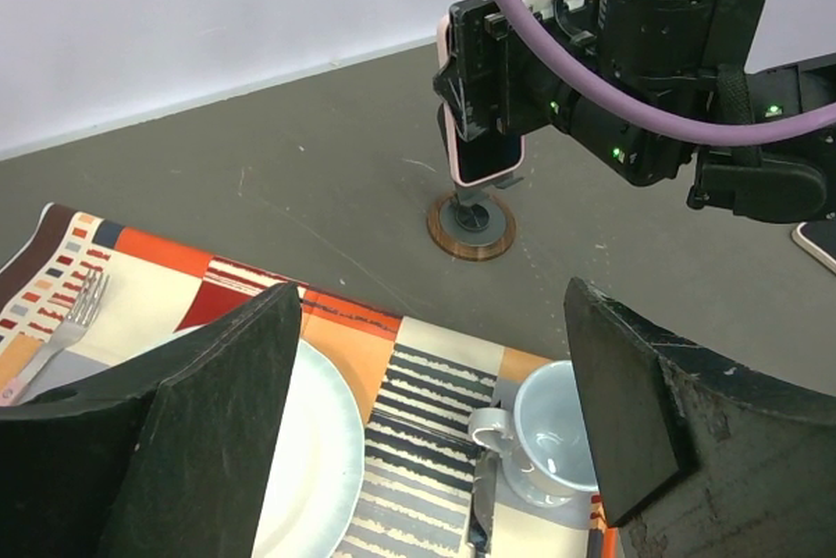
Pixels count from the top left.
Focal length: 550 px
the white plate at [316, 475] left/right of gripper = Left
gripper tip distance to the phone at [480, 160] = 356 mm
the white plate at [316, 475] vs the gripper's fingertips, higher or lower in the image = Lower
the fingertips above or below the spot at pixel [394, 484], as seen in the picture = Above
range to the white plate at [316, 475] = 383 mm
